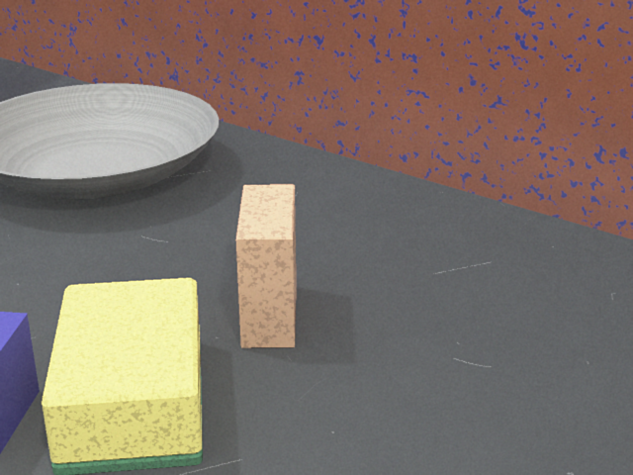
**For the bowl at 100,139 and the box at 267,266, whose distance to the camera is larger?**
bowl

**Which lies at a shorter distance from the camera: the point at 412,275 or the sponge at 126,378?**
sponge at 126,378

**What's the distance between the point at 412,275 and the bowl at 100,139 (inches)? Leave out the unit.**
12.1

**Assess if the point at 122,307 is at a larger distance from the camera than the point at 615,203. (Y/N)**
N

**Let me check the distance from the sponge at 126,378 to the box at 267,266. [inches] Leave out the unit.**
4.1

